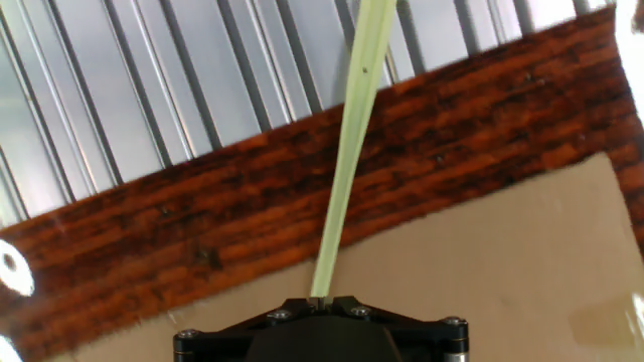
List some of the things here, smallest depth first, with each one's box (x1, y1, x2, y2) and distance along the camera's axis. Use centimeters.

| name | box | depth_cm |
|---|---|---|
| brown cardboard sheet | [57, 155, 644, 362] | 32.3 |
| white tape roll | [0, 239, 34, 297] | 33.4 |

